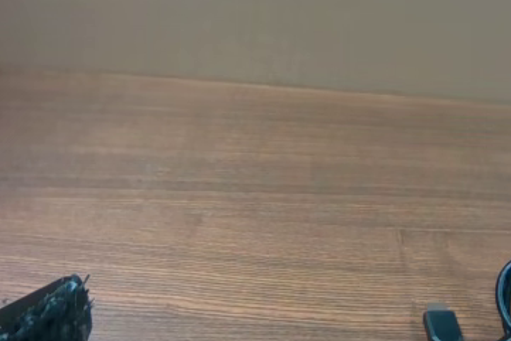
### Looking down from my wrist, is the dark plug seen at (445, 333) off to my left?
No.

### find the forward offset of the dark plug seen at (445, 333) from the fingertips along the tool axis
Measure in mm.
That'd be 132 mm.

